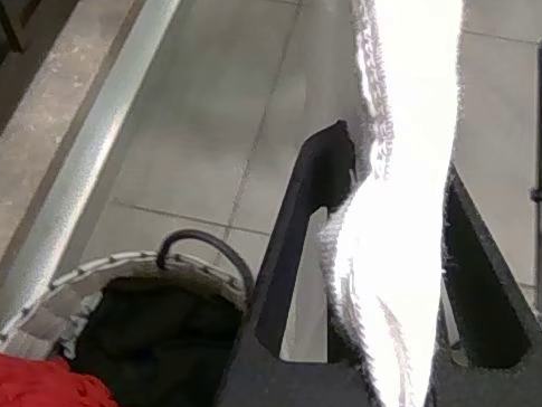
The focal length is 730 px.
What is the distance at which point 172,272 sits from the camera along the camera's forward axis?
0.919 m

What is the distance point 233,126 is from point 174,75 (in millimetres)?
191

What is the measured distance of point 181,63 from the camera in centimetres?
156.9

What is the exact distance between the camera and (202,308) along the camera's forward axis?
93.6 cm

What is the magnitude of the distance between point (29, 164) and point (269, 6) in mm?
798

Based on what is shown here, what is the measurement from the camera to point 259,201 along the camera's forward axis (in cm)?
137.3

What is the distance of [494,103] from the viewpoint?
144.4 cm

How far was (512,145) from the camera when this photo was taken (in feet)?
4.539

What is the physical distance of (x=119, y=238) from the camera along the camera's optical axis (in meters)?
1.337

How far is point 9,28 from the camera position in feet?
3.426

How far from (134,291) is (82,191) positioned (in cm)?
35.8

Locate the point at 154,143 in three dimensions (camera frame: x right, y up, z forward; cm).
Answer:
(-23.0, 12.0, 145.3)

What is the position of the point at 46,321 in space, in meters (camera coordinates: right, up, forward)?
(-0.268, -0.140, 0.884)

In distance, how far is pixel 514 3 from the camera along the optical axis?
62.87 inches

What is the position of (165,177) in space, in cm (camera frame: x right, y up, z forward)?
(-20.1, 5.2, 141.0)
